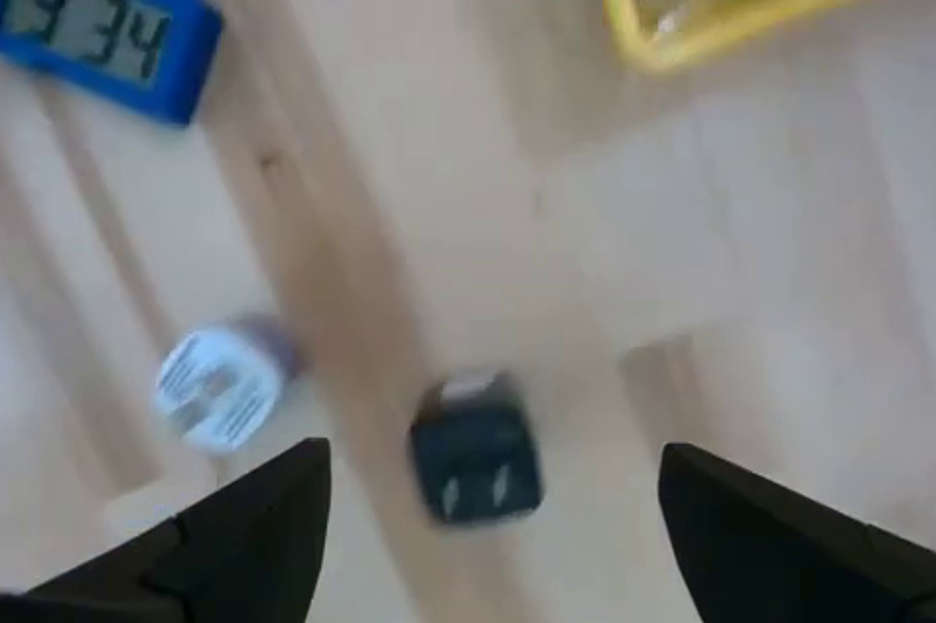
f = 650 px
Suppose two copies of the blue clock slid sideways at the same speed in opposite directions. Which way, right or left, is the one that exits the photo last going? right
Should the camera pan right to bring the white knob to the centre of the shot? no
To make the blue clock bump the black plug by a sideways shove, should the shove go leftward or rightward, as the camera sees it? rightward
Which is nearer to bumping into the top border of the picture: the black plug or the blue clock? the blue clock
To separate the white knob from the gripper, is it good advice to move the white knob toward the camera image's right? no
